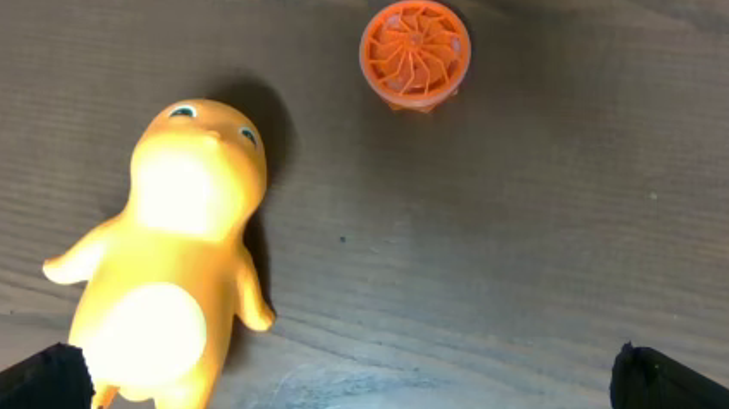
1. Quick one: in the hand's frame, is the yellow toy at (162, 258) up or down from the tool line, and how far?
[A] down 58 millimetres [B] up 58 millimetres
A
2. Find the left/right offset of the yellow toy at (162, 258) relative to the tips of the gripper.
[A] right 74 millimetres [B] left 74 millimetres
B
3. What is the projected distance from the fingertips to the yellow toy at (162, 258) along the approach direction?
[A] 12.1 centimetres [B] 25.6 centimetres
A
